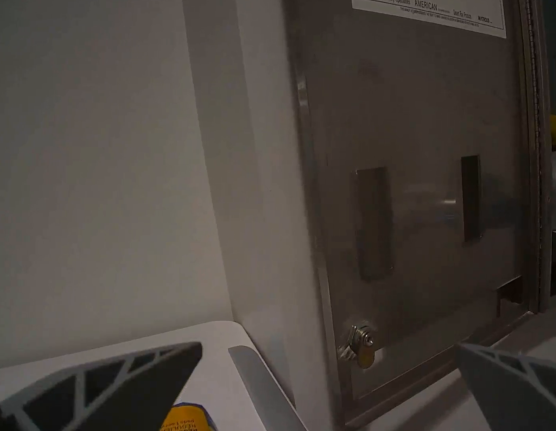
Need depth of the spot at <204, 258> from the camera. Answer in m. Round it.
0.60

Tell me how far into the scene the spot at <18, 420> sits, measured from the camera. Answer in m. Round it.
0.06

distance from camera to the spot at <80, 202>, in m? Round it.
0.53

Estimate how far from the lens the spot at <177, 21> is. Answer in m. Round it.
0.55

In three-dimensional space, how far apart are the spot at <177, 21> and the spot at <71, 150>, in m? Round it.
0.23

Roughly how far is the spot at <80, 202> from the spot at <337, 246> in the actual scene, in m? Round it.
0.40

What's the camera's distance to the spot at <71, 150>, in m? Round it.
0.52

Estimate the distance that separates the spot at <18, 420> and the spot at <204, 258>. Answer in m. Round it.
0.54

